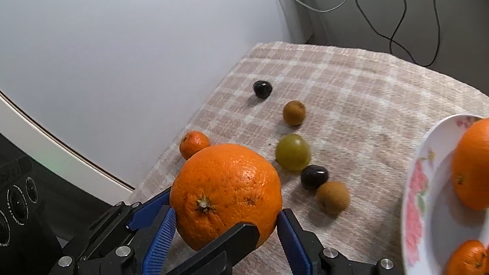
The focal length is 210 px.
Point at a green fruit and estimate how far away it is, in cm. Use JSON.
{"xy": [293, 153], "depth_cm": 17.3}
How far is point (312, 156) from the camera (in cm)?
18.5
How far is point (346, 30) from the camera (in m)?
0.398
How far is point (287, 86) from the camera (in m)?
0.250
